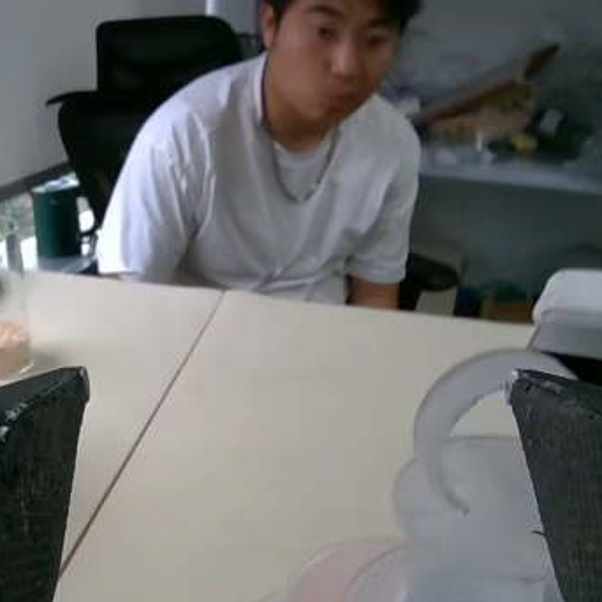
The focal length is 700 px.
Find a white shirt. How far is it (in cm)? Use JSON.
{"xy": [201, 213], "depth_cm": 97.6}
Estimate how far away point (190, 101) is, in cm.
94.2
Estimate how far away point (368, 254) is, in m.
1.00
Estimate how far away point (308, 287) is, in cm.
100.6
